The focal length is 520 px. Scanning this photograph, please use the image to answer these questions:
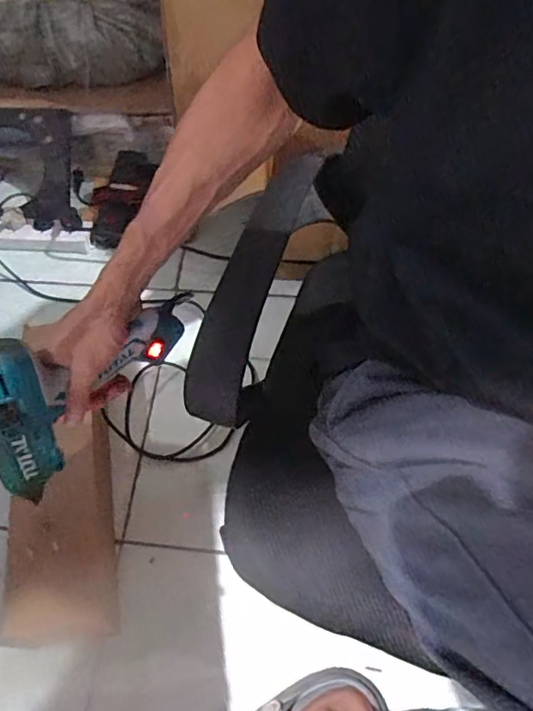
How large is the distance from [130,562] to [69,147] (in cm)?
70.1

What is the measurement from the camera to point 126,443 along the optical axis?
0.63 metres

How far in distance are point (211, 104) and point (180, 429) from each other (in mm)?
390

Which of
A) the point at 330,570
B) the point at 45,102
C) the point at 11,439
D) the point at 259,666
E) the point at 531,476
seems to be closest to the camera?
the point at 531,476

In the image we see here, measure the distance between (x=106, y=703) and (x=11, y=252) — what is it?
684 mm

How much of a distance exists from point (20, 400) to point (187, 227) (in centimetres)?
19.6

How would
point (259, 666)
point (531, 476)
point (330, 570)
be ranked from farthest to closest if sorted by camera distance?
point (259, 666)
point (330, 570)
point (531, 476)

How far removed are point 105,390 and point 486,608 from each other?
1.148ft

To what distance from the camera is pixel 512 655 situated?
8.43 inches

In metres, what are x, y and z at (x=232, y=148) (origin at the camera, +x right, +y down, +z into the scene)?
(-0.030, -0.159, 0.402)

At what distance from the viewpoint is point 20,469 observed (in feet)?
1.40

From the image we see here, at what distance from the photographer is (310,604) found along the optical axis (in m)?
0.45

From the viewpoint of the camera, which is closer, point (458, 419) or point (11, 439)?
point (458, 419)

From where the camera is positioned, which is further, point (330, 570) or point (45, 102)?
point (45, 102)

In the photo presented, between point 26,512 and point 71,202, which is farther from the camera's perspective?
point 71,202

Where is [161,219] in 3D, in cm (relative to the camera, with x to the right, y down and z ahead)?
(-8.8, -10.9, 41.1)

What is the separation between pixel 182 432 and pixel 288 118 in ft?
1.27

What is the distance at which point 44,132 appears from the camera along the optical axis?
877 mm

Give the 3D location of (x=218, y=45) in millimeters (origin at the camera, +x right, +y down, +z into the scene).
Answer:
(-77, -449, 756)

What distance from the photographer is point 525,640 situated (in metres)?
0.21

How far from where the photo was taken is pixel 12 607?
1.484 ft

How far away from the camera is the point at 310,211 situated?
0.57 meters

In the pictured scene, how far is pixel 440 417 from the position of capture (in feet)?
1.05
